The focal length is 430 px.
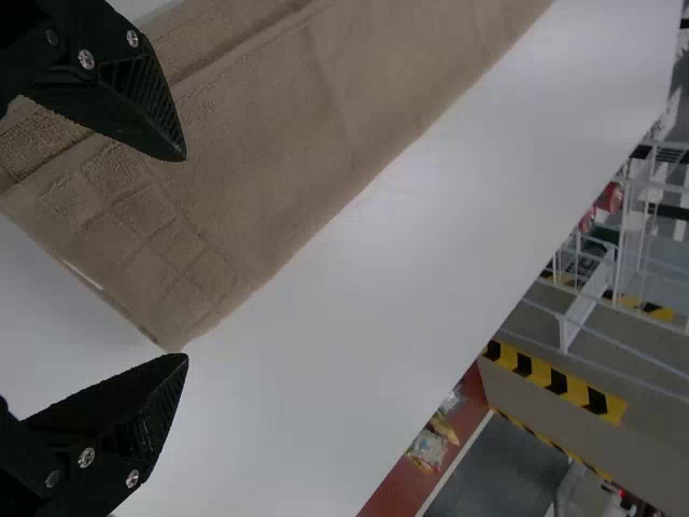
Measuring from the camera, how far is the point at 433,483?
2.738m

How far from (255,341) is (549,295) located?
2.489m

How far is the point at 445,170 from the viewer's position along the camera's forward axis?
47.0 centimetres

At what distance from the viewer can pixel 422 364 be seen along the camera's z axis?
0.555m

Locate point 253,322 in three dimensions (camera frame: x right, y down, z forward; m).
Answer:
(-0.079, 0.055, 0.350)

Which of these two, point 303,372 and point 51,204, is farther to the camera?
point 303,372

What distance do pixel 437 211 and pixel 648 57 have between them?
653mm

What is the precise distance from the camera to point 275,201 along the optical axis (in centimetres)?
31.3

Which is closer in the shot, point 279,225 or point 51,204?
point 51,204

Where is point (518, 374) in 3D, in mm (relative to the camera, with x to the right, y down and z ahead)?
(926, 650, 2315)

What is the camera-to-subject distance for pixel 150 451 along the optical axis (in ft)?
0.426

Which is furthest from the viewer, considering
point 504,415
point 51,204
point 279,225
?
point 504,415

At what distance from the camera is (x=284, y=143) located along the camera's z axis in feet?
1.006

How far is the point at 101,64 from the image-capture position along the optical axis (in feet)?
0.378

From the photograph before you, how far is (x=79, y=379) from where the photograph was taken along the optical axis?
27.1 centimetres

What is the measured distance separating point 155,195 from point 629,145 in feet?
3.087

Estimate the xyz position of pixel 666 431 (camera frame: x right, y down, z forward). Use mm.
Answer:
(1397, 774, 1849)

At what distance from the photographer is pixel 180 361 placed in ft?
0.519

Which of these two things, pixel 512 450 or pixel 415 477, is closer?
pixel 415 477

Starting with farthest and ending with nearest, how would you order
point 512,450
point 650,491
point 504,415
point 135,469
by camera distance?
point 512,450
point 504,415
point 650,491
point 135,469

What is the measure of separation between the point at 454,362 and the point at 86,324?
1.590 ft

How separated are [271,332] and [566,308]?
240.3cm

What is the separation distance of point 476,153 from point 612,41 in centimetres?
38.7
